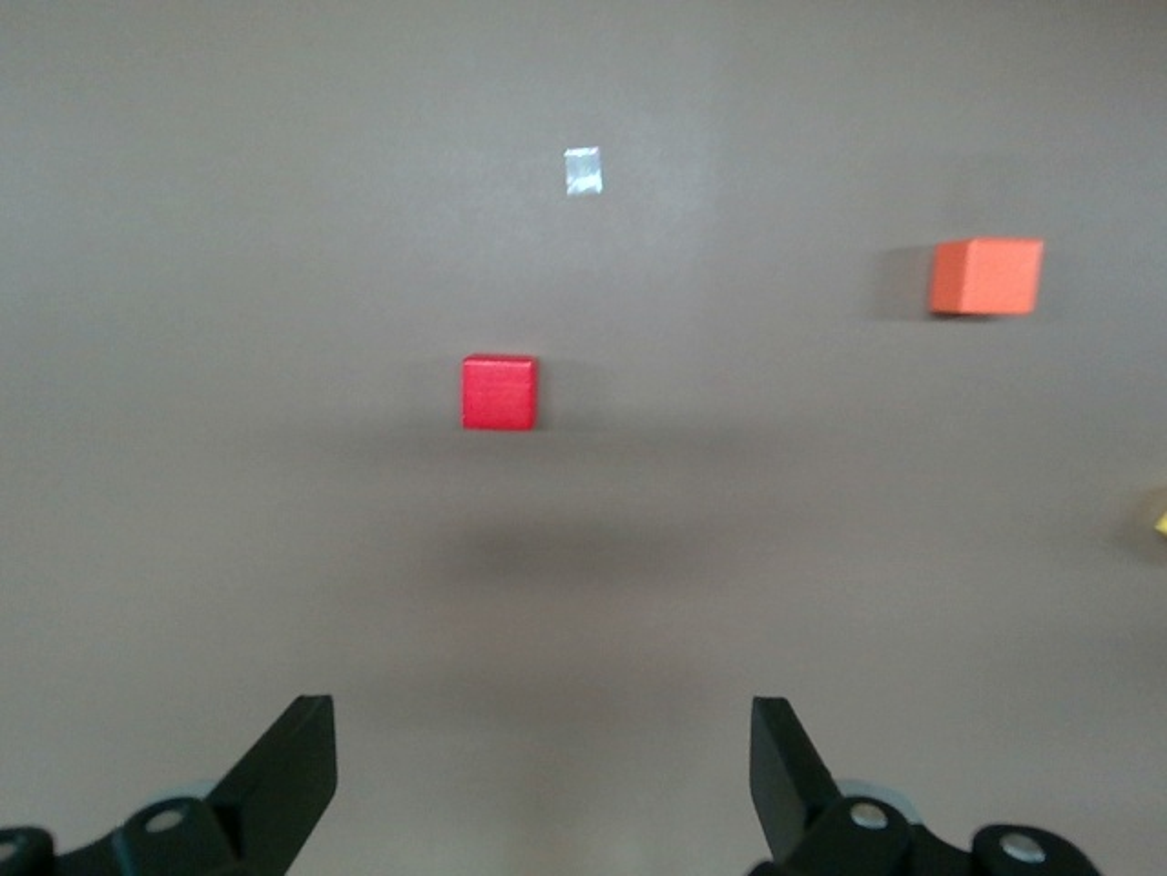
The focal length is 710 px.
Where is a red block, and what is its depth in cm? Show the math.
Position in the image: (500, 384)
Edge pixels: (500, 354), (500, 429)
Span in pixels = 429 - 354 = 75 px
Physical span: about 5.2 cm
Depth = focal length * physical span / span in pixels = 710 * 5.2 / 75 = 49.2 cm
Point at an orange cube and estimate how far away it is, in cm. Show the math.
Position in the image: (981, 274)
Edge pixels: (986, 238), (986, 314)
Span in pixels = 314 - 238 = 76 px
Physical span: about 5.1 cm
Depth = focal length * physical span / span in pixels = 710 * 5.1 / 76 = 47.6 cm
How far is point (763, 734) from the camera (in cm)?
14.5
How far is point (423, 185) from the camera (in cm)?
50.0
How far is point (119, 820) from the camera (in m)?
0.61
